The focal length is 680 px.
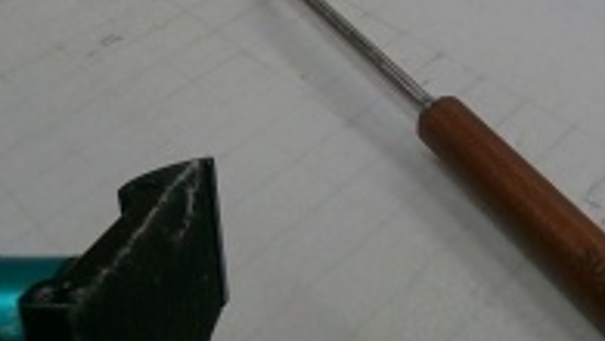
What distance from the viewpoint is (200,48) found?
10.62 inches

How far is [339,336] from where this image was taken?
17.9 cm

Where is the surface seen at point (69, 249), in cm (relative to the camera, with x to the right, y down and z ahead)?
(-6.7, 2.3, 21.1)

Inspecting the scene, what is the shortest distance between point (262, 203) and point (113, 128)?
6.7 cm

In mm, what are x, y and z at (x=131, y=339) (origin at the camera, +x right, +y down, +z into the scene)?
(-18, 18, 76)

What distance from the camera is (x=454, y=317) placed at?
17.6 cm

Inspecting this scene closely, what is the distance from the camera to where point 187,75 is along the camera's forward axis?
0.259 meters

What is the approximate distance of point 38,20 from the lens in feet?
0.974

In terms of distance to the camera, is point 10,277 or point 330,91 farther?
point 330,91

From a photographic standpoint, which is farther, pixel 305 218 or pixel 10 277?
pixel 305 218

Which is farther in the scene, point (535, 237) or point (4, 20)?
point (4, 20)

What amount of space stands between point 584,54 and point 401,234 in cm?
10.6

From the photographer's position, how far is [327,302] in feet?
0.609

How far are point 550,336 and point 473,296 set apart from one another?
23 millimetres

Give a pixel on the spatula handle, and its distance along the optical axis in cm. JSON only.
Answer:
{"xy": [600, 265], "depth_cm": 16.0}

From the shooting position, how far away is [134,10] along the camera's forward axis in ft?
0.961

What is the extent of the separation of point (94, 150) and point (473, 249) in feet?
0.429

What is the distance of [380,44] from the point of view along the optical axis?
0.257 m
